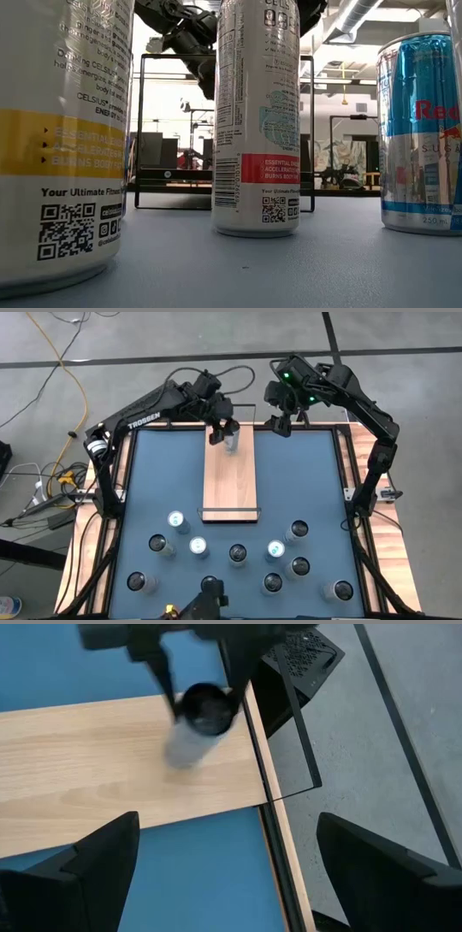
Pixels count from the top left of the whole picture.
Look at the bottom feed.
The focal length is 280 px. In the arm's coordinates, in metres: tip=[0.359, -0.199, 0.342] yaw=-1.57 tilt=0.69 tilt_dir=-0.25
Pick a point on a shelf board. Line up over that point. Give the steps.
Shelf board: at (82, 776)
Where the gripper would land: (167, 853)
Offset right in the picture ≈ -0.124 m
Offset up in the picture ≈ 0.099 m
Picture right, in the arm's axes = (cos(yaw), sin(yaw)) = (cos(-1.57), sin(-1.57)) = (0.001, -1.000)
Picture up, in the arm's axes = (-sin(yaw), cos(yaw)) = (1.000, 0.001)
Move = offset right * picture right + offset up * picture up = -0.124 * (0.001, -1.000) + 0.099 * (1.000, 0.001) = (0.099, 0.124) m
Target = tip + move = (0.359, -0.199) + (0.099, 0.124) = (0.458, -0.075) m
Distance to move = sqrt(0.099^2 + 0.124^2) = 0.159 m
Lined up before moving (within 0.02 m)? 0.159 >= 0.02, so no
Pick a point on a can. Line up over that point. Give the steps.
Can: at (189, 733)
Where the gripper would land: (167, 853)
Offset right in the picture ≈ 0.003 m
Offset up in the picture ≈ 0.110 m
Picture right, in the arm's axes = (cos(yaw), sin(yaw)) = (cos(-1.57), sin(-1.57)) = (0.001, -1.000)
Picture up, in the arm's axes = (-sin(yaw), cos(yaw)) = (1.000, 0.001)
Move = offset right * picture right + offset up * picture up = 0.003 * (0.001, -1.000) + 0.110 * (1.000, 0.001) = (0.110, -0.003) m
Target = tip + move = (0.359, -0.199) + (0.110, -0.003) = (0.469, -0.202) m
Distance to move = sqrt(0.110^2 + (-0.003)^2) = 0.110 m
Lined up before moving (within 0.02 m)? 0.110 >= 0.02, so no
